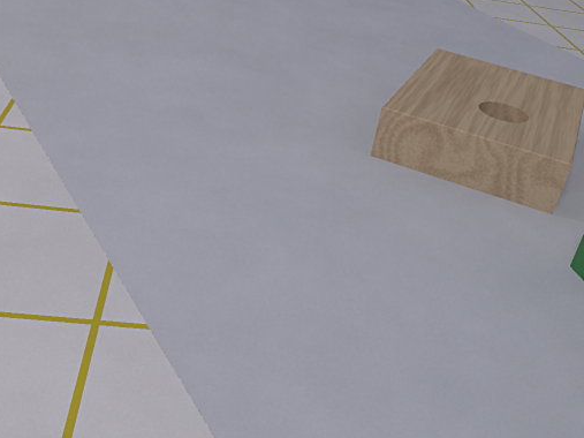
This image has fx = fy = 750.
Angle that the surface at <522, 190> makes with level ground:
90°
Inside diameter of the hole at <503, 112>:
2.4 cm
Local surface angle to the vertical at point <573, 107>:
90°
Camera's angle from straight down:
59°
